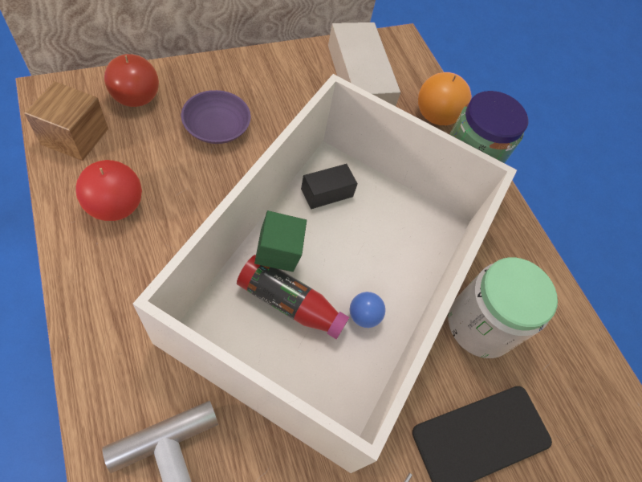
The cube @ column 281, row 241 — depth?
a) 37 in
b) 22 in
b
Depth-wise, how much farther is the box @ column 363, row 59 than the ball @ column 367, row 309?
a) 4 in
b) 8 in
b
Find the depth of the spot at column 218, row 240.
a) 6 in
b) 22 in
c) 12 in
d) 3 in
b
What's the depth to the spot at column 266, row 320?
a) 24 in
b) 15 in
a
